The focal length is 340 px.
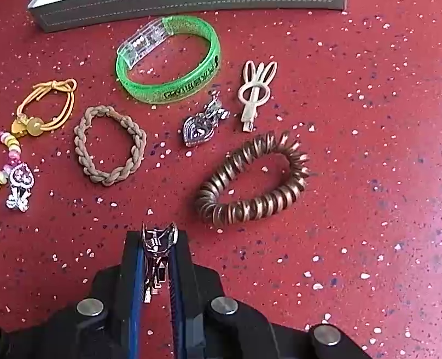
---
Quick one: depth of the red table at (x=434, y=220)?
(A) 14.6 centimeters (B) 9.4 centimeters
A
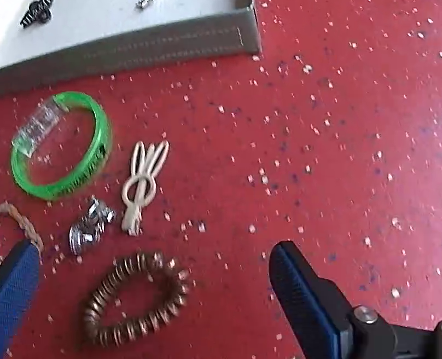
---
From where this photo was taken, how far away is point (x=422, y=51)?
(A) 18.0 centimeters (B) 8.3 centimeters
A
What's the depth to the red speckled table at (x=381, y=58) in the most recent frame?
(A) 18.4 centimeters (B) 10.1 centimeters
A
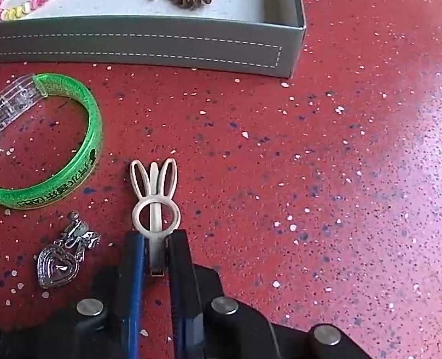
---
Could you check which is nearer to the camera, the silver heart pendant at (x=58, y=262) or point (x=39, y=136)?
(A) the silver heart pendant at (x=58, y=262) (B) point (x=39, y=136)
A
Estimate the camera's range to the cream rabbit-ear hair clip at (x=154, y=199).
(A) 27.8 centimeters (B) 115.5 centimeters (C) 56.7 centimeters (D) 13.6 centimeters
D
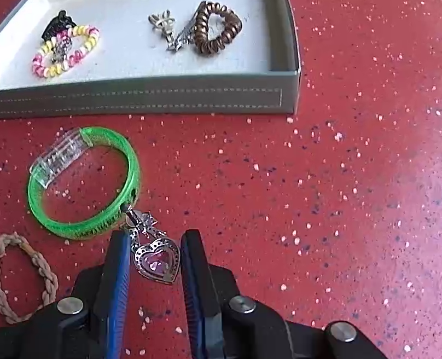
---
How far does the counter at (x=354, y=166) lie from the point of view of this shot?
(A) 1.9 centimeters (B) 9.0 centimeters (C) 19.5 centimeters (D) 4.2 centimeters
C
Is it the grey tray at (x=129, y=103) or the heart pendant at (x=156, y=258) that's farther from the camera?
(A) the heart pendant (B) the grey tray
B
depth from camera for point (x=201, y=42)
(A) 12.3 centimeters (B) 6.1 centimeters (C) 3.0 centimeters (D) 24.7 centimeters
D
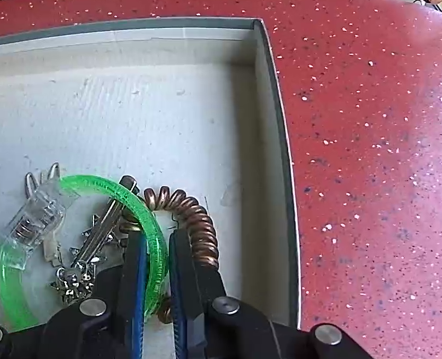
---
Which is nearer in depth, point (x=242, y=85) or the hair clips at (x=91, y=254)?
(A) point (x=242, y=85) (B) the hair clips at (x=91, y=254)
B
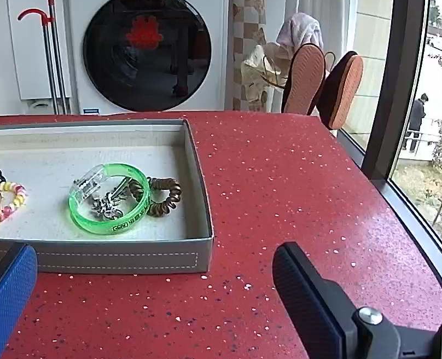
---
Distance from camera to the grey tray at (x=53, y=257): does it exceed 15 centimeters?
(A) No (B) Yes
B
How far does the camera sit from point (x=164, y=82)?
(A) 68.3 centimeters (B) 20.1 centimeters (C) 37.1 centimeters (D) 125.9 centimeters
D
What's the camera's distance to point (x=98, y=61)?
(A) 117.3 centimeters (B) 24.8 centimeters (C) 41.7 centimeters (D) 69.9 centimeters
A
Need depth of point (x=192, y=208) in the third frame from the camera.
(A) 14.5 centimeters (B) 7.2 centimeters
A
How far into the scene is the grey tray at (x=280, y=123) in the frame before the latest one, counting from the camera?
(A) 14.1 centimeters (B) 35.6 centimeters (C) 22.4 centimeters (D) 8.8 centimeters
A
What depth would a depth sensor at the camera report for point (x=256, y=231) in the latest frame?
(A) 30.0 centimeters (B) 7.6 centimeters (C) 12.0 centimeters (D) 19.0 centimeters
A
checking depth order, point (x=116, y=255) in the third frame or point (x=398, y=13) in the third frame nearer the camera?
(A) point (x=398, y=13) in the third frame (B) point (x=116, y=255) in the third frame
B
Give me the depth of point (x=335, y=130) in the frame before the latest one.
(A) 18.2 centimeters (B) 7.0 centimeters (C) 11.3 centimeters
A
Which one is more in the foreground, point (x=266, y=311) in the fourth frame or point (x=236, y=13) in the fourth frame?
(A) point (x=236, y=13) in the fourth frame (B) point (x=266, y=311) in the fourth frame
B
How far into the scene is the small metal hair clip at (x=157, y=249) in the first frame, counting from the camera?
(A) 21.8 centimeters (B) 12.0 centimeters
B
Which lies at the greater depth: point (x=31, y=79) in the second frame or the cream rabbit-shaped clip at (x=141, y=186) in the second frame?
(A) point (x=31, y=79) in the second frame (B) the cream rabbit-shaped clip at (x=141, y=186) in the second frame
A
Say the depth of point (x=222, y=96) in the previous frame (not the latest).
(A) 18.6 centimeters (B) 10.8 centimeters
A
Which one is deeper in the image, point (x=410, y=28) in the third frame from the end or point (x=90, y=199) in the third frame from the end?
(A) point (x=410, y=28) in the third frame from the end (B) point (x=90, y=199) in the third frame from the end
A
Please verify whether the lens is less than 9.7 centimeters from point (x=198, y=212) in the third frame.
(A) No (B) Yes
A
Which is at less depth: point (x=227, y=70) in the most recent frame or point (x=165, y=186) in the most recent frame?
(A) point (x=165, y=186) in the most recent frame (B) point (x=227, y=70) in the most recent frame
A
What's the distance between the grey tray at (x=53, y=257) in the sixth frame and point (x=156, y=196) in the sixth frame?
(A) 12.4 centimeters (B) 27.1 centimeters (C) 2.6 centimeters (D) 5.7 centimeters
A
